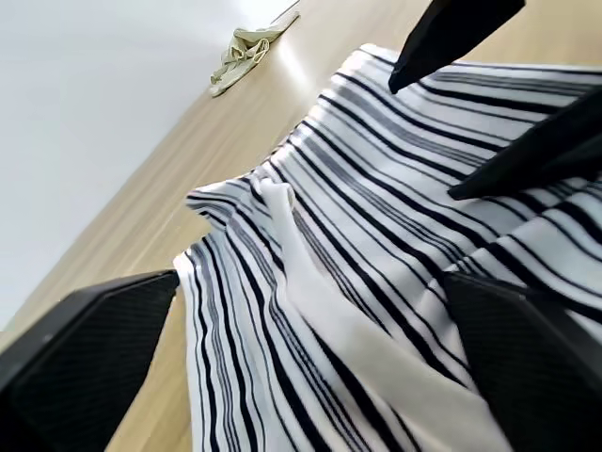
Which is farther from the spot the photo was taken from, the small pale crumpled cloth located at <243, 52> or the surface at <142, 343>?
The small pale crumpled cloth located at <243, 52>
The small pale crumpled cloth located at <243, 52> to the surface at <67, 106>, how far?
~33.7 centimeters
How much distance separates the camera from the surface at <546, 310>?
~5.9 centimeters
